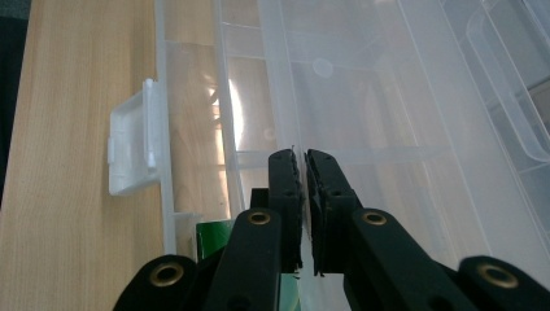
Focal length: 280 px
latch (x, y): [132, 147]
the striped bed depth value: not visible
